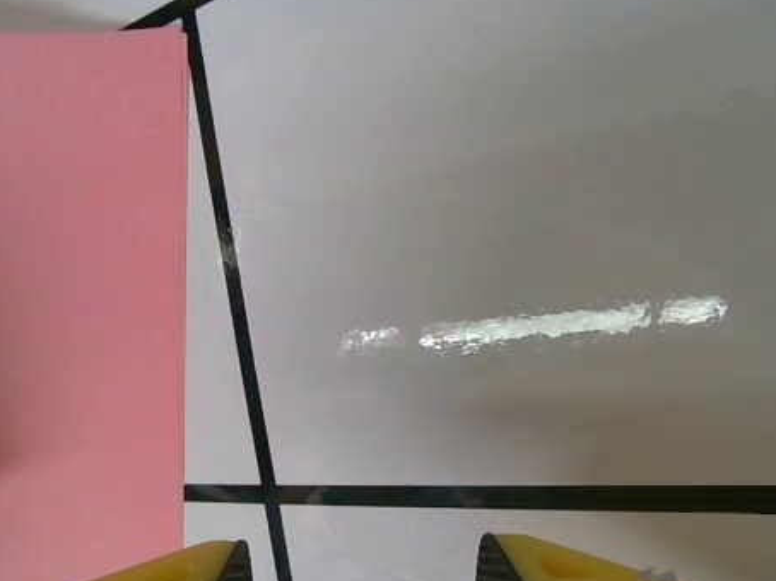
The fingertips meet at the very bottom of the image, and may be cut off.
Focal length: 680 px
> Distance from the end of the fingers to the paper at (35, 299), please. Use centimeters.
11.5cm.
